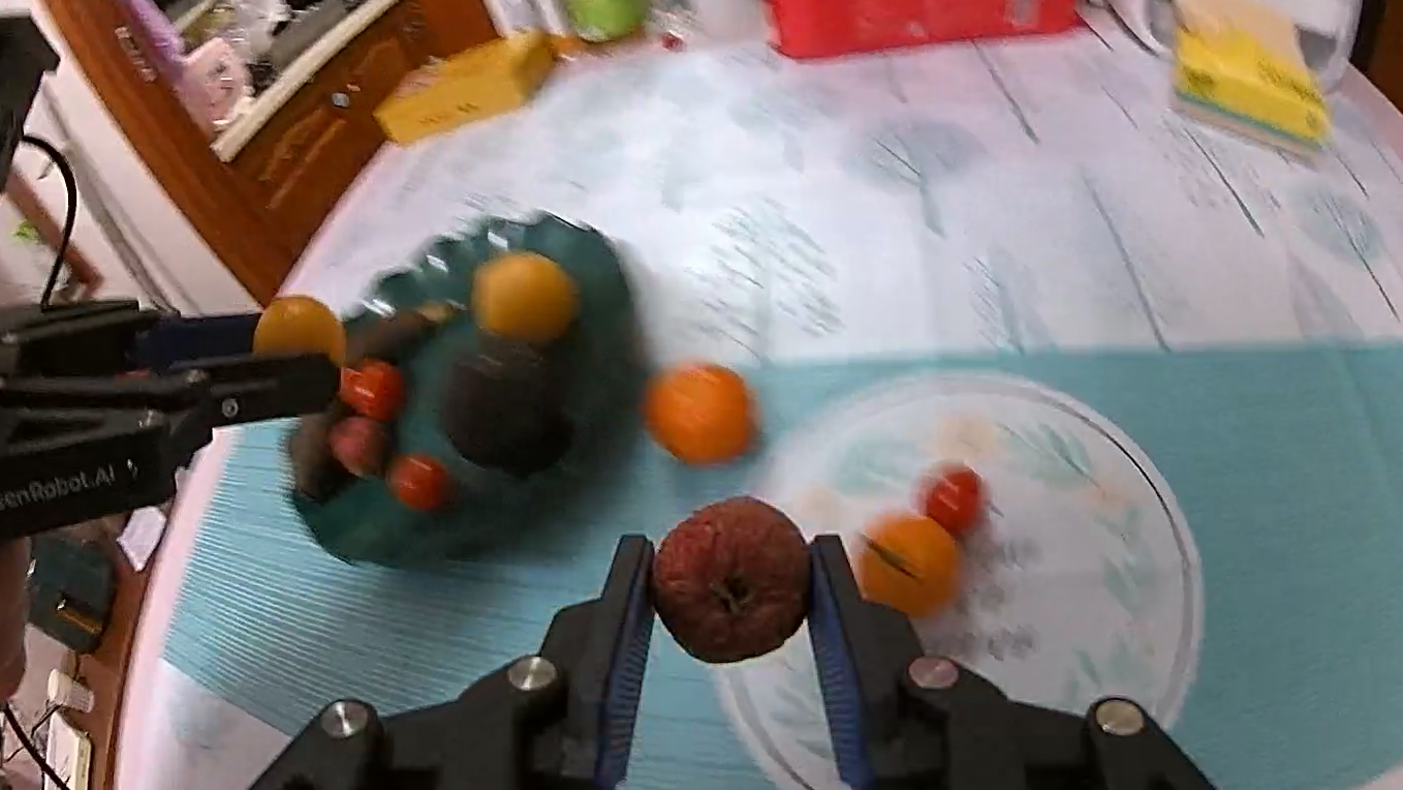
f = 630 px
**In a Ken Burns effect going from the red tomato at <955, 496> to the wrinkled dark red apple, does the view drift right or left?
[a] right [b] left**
[b]

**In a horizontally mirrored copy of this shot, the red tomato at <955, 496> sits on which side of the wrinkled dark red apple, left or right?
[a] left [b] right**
[a]

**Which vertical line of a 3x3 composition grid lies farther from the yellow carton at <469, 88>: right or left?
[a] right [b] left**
[a]

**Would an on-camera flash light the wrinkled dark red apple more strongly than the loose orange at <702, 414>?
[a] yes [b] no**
[a]

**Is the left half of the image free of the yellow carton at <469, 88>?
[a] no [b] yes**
[a]

